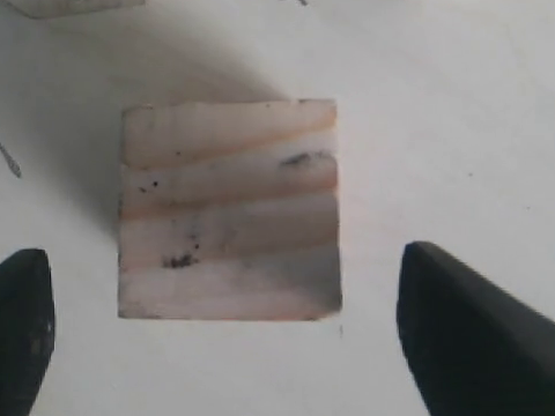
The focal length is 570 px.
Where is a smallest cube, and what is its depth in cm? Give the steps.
Position in the image: (229, 203)
Edge pixels: (121, 209), (338, 209)
Size in pixels = 338 - 121 = 217 px
Physical size ≈ 4.9 cm
Distance from the camera = focal length · physical size / size in pixels = 570 · 4.9 / 217 = 12.9 cm
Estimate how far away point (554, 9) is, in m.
0.174
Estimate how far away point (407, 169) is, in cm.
17.3
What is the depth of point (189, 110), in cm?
13.1
